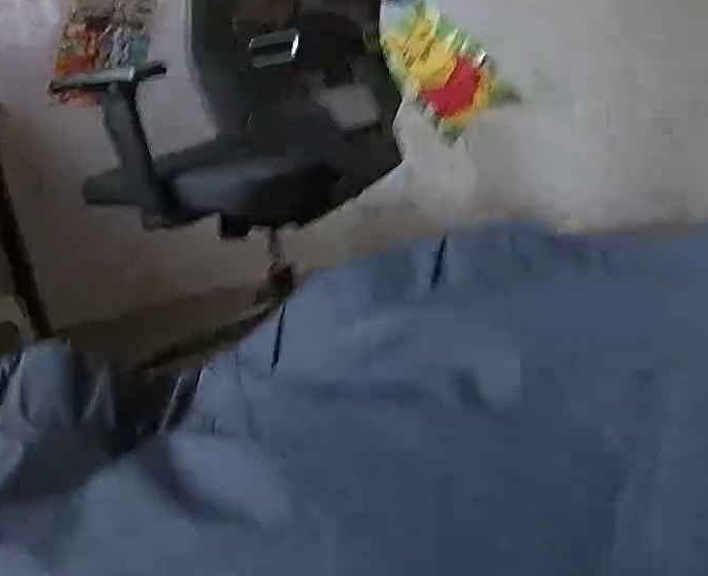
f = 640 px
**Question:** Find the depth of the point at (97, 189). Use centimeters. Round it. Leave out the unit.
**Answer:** 108

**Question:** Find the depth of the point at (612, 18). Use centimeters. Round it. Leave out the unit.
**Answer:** 185

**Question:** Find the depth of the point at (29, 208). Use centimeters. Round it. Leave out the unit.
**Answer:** 164

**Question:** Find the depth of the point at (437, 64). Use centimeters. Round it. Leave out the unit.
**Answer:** 180

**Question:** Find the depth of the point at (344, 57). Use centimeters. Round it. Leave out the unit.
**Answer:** 100

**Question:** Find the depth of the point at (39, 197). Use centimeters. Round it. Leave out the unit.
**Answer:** 164

